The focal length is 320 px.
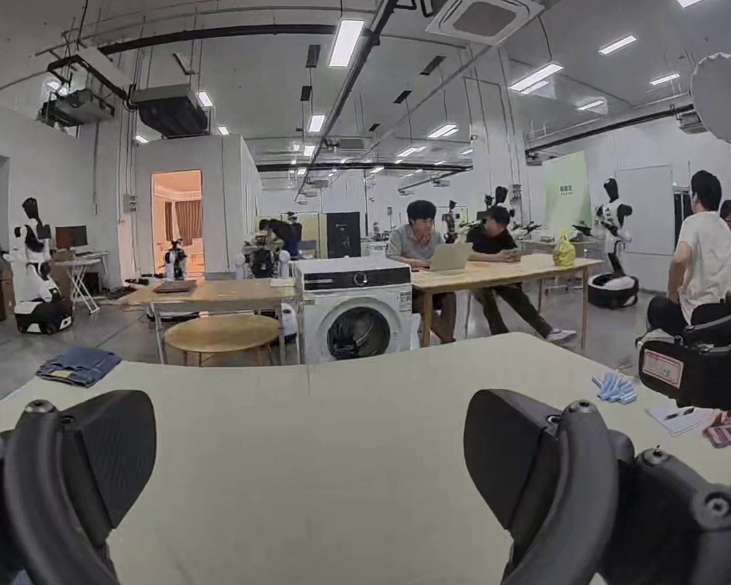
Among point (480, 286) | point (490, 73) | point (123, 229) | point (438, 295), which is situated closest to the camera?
point (480, 286)

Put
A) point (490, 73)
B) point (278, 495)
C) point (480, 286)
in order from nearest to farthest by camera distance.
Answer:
point (278, 495), point (480, 286), point (490, 73)

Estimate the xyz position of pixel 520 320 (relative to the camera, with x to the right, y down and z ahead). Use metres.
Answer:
(1.781, 0.364, 3.415)

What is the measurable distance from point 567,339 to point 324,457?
108.74 inches

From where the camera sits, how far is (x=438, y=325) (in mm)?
2419

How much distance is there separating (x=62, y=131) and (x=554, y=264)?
7332 mm

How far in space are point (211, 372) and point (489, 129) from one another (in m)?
7.039

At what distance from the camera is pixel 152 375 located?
0.919 meters

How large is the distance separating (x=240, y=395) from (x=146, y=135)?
6770 millimetres

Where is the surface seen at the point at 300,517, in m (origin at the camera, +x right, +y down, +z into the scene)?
(-0.093, 0.406, 0.474)

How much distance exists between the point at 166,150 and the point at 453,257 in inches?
234.86

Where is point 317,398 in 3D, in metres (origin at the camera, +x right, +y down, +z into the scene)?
(-0.135, 0.318, 0.917)

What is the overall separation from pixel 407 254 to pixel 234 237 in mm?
4572

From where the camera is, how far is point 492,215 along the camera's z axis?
250.5cm

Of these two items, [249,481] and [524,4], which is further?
[524,4]

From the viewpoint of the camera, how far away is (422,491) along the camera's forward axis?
1.799 ft

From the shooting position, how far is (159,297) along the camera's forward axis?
56.85 inches

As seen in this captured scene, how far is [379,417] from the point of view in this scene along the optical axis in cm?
82.0

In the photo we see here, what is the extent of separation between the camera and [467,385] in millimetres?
969

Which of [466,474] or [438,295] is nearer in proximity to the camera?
[466,474]

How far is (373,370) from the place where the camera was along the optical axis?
1.121m

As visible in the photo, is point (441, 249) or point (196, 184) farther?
point (196, 184)

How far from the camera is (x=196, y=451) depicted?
60.7 cm
